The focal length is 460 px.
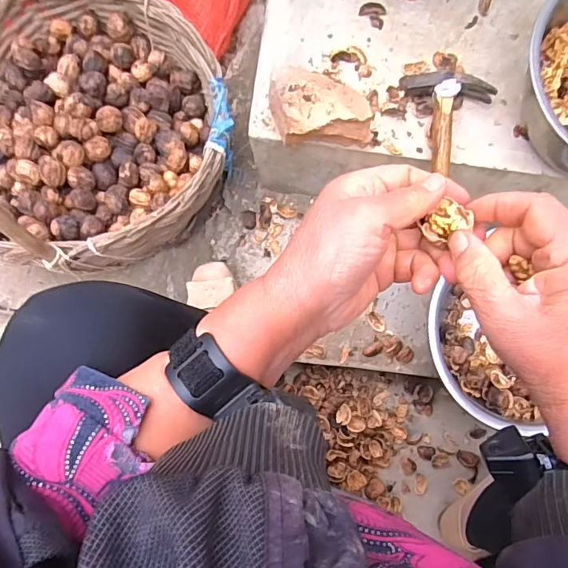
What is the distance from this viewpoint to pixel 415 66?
663mm

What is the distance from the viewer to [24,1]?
76.1 cm

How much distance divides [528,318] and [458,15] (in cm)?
58.7

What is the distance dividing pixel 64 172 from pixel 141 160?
0.104 m

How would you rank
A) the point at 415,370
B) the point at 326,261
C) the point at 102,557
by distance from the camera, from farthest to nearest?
the point at 415,370, the point at 326,261, the point at 102,557

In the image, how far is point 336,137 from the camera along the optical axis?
621 millimetres

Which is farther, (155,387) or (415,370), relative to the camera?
(415,370)

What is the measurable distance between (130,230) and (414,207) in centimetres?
46.2

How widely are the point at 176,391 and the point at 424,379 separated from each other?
1.976 ft

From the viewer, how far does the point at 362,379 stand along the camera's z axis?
796 millimetres

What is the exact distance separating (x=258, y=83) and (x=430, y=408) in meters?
0.571

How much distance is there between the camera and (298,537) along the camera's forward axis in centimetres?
14.6

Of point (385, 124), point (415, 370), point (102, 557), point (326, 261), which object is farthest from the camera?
point (415, 370)

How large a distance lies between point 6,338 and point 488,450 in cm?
33.7

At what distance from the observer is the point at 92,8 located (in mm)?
768

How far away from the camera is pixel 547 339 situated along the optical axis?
0.243m

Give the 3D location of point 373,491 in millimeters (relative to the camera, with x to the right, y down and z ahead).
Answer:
(158, 364, 747)

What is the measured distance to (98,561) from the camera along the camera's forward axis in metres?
0.140

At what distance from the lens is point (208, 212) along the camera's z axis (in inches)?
31.44

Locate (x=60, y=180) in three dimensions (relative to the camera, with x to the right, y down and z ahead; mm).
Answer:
(-297, -130, 681)

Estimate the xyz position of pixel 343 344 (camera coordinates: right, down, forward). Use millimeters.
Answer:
(100, 104, 740)

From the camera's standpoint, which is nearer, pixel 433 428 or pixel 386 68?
pixel 386 68

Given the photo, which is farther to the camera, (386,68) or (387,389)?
(387,389)
